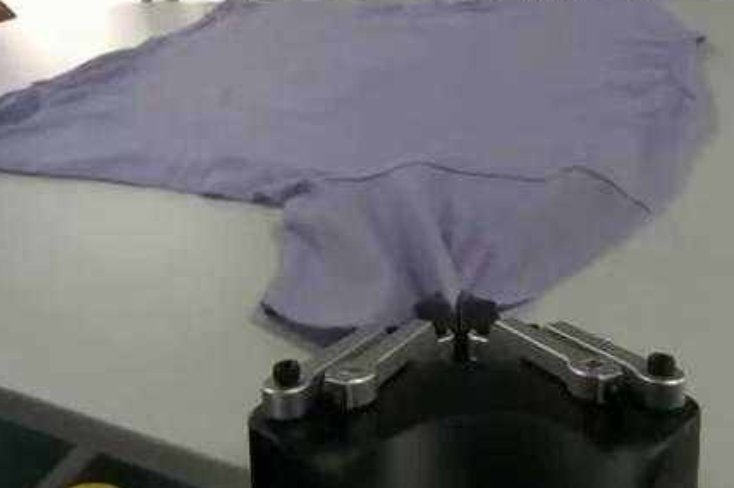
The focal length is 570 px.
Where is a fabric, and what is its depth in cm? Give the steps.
Position in the image: (463, 134)
Opposite edges: (8, 171), (692, 152)
Size in the image = sqrt((692 - 8)^2 + (171 - 152)^2) = 684 px
Actual size: about 46.0 cm
Depth = focal length * actual size / size in the image = 570 * 46.0 / 684 = 38.3 cm
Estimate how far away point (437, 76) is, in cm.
47.1
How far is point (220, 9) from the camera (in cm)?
72.8
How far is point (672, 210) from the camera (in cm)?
29.2
